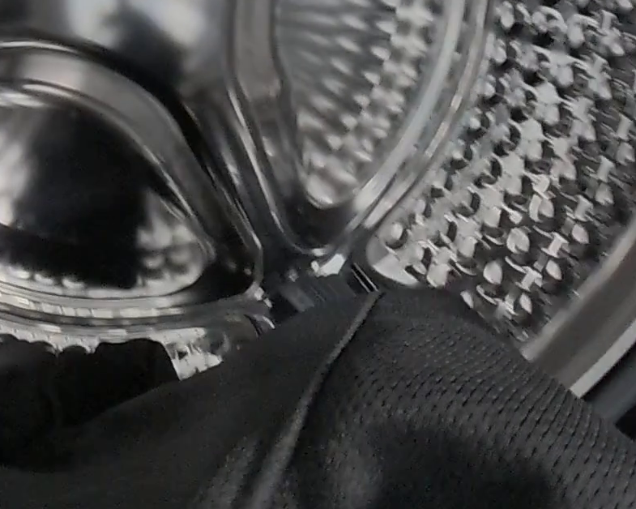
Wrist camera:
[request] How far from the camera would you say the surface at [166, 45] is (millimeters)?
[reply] 192 mm
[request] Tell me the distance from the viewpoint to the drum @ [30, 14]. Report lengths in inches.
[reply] 6.0 in
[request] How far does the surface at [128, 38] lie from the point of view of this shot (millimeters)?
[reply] 181 mm
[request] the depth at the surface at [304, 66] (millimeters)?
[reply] 254 mm
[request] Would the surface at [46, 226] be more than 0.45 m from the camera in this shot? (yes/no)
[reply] no
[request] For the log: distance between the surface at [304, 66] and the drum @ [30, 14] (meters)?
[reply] 0.163 m
